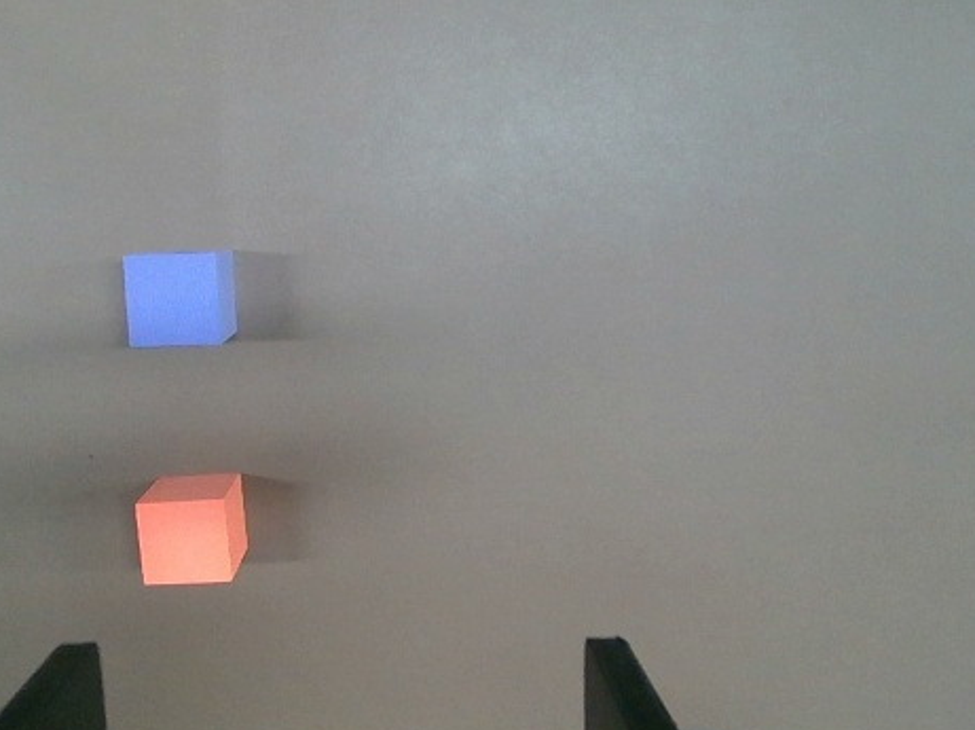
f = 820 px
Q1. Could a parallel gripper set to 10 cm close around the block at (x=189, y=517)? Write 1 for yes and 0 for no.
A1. 1

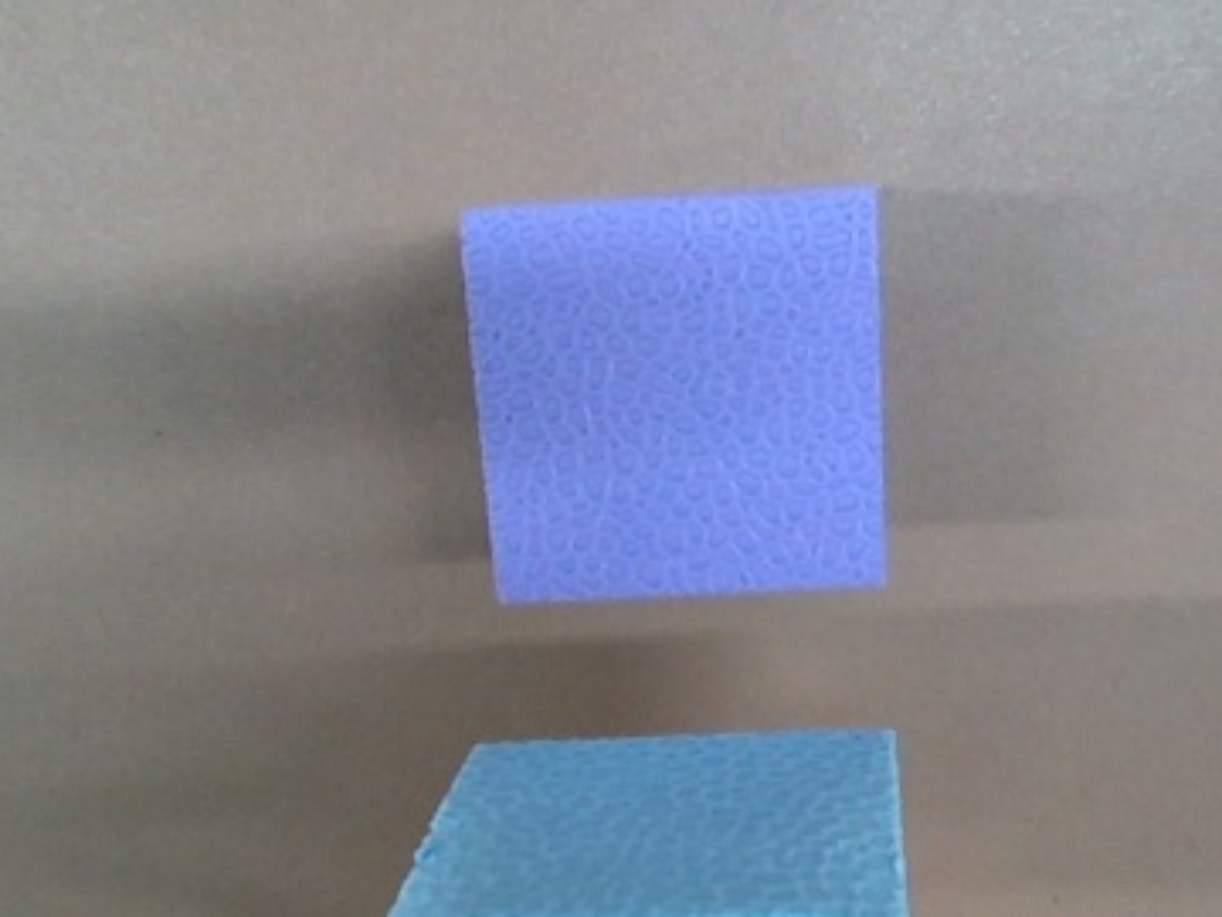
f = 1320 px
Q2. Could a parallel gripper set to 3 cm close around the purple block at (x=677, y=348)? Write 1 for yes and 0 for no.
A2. 0

